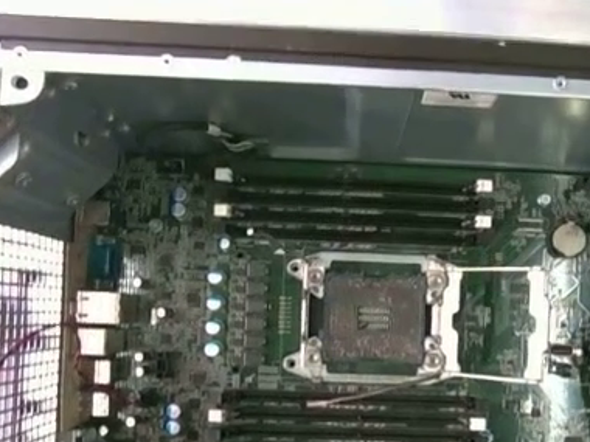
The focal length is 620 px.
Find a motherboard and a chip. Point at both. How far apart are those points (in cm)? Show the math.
Motherboard: at (322, 307), depth ~ 35.8 cm
Chip: at (373, 314), depth ~ 36.0 cm
Difference in the image plane ~ 3.0 cm
Depth difference = 36.0 - 35.8 = 0.2 cm
Distance = sqrt(difference in the image plane**2 + depth difference**2) = sqrt(3.0**2 + 0.2**2) = 3.0 cm
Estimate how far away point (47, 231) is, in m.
0.30
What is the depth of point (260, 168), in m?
0.35
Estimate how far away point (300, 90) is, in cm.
23.1
